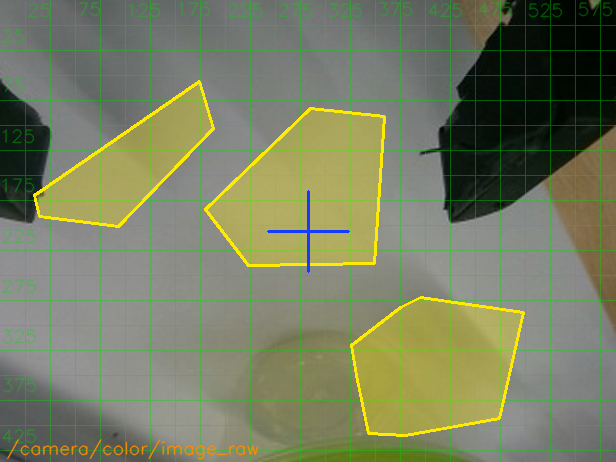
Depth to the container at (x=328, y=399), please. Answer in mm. 189
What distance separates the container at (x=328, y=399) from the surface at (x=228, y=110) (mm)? 133
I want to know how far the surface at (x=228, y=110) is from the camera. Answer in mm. 123
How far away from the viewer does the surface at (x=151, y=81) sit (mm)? 116
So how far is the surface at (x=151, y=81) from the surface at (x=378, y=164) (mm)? 74
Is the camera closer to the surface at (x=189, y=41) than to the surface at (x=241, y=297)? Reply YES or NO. YES.
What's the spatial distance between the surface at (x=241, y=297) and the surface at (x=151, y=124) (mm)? 70
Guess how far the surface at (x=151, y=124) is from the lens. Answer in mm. 122
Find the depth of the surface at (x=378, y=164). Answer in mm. 139
